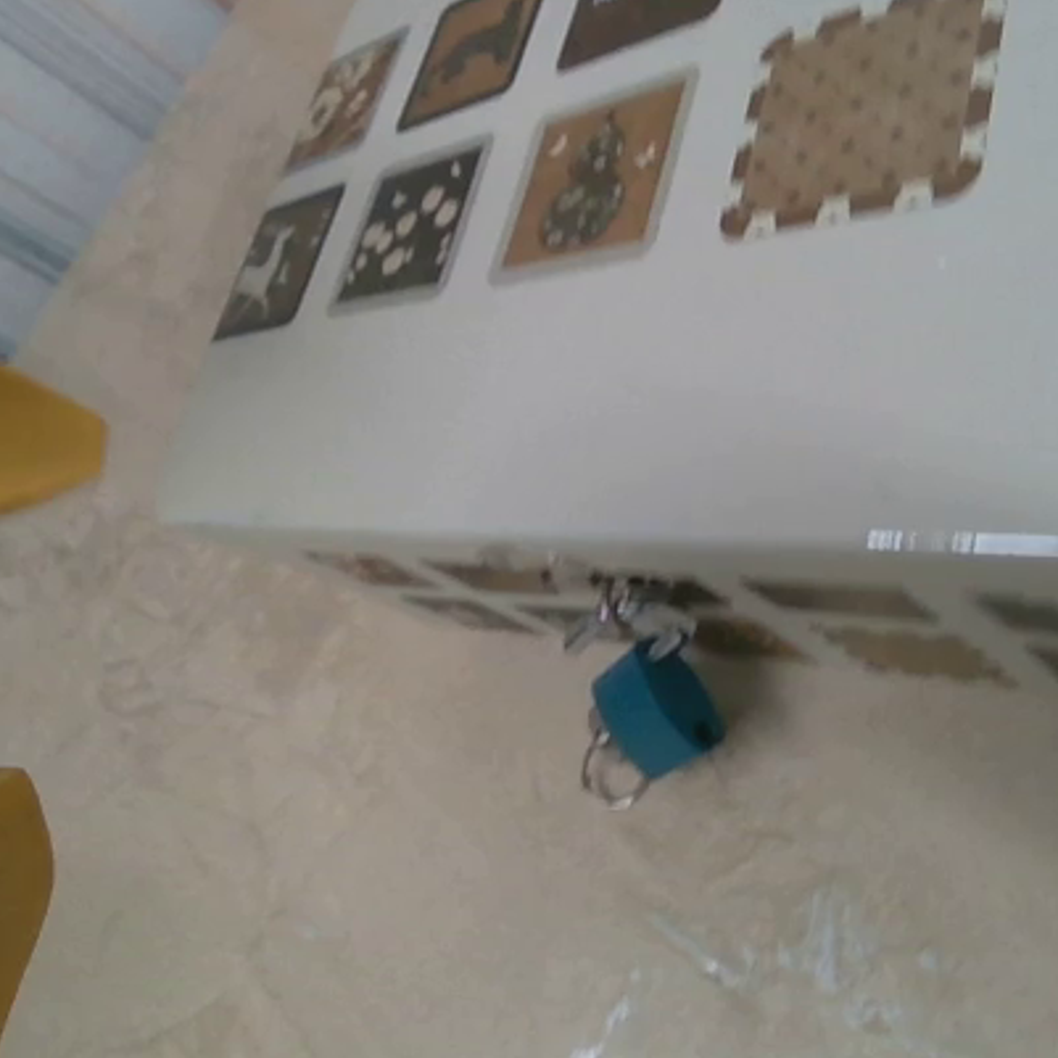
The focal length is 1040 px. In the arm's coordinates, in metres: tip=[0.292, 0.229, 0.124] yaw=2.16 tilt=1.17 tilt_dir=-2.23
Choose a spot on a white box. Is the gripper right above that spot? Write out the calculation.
White box: at (961, 386)
Going straight down, the gripper lands at: (987, 965)
Gap right in the image ≈ 0.037 m, after correcting for the viewing angle (in raw pixels, the point is left of the landing spot)
Gap up in the image ≈ 0.048 m
Image right, in the arm's axes = (cos(yaw), sin(yaw)) = (cos(2.16), sin(2.16)) = (-0.556, 0.831)
Image up, in the arm's axes = (-sin(yaw), cos(yaw)) = (-0.831, -0.556)
Move = gap right × image right + gap up × image up = 0.037 × (-0.556, 0.831) + 0.048 × (-0.831, -0.556) = (-0.060, 0.004) m
Target = tip + move = (0.292, 0.229) + (-0.060, 0.004) = (0.232, 0.233) m
Distance to move = √((-0.060)² + 0.004²) = 0.060 m
Lined up (within 0.02 m)? 0.060 ≥ 0.02, so no
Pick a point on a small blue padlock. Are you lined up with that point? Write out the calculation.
Small blue padlock: at (653, 703)
Going straight down, the gripper lands at: (987, 965)
Gap right in the image ≈ -0.044 m
Gap up in the image ≈ 0.045 m
Image right, in the arm's axes = (cos(yaw), sin(yaw)) = (cos(2.16), sin(2.16)) = (-0.556, 0.831)
Image up, in the arm's axes = (-sin(yaw), cos(yaw)) = (-0.831, -0.556)
Move = gap right × image right + gap up × image up = -0.044 × (-0.556, 0.831) + 0.045 × (-0.831, -0.556) = (-0.013, -0.062) m
Target = tip + move = (0.292, 0.229) + (-0.013, -0.062) = (0.279, 0.167) m
Distance to move = √((-0.013)² + (-0.062)²) = 0.063 m
Lined up (within 0.02 m)? 0.063 ≥ 0.02, so no
